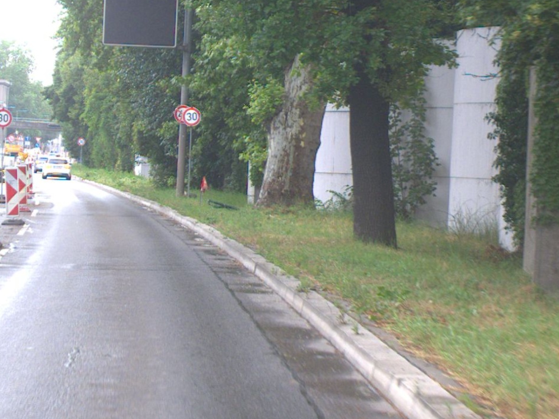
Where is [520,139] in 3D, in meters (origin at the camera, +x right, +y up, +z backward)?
(3.85, 1.12, -32.82)

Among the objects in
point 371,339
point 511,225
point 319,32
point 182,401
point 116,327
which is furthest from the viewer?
point 511,225

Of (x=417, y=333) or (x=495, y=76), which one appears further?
(x=495, y=76)

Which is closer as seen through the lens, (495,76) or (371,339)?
(371,339)

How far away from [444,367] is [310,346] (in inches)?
109

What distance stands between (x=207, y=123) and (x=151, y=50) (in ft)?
34.5

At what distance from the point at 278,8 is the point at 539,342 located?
16114mm

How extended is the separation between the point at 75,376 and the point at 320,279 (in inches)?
315

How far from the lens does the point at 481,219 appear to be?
37.4 m

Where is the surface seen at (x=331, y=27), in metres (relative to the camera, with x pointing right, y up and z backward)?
(0.78, 2.72, -30.53)

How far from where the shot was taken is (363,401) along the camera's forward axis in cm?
1277

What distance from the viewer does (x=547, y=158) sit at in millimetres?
27639

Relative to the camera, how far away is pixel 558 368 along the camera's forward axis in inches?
516

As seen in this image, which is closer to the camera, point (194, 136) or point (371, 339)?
point (371, 339)

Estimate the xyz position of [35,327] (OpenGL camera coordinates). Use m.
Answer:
(-2.12, -1.02, -17.58)

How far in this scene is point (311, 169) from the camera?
4522 cm

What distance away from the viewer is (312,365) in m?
14.8

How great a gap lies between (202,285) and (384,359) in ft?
30.7

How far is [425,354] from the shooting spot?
1445 centimetres

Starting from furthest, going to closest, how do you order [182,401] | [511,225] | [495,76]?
[495,76] → [511,225] → [182,401]

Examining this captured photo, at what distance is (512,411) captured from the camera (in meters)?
11.3

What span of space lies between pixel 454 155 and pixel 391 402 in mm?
32034

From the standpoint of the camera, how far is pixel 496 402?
11647mm
